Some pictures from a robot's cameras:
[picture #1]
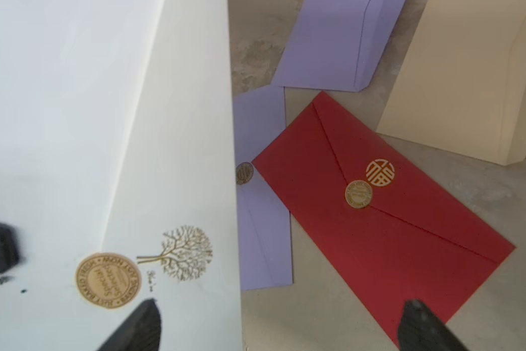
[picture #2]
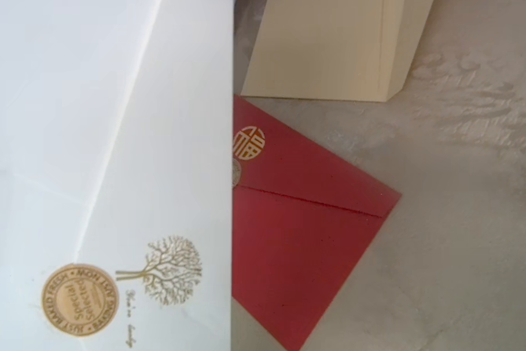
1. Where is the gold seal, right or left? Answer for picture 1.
Left
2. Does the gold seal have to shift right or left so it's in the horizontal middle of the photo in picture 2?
Right
